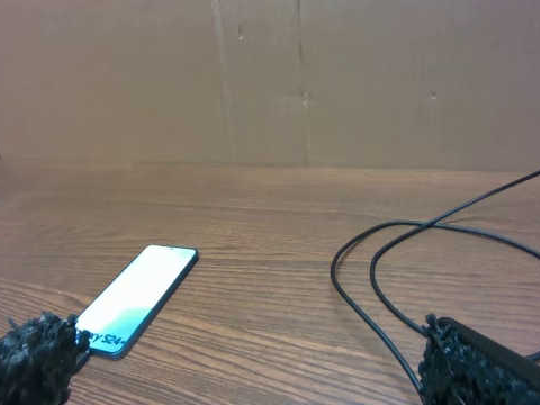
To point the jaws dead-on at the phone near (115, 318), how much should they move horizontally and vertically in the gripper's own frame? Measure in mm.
136 mm left, 182 mm down.
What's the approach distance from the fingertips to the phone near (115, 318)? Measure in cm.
20.3 cm.
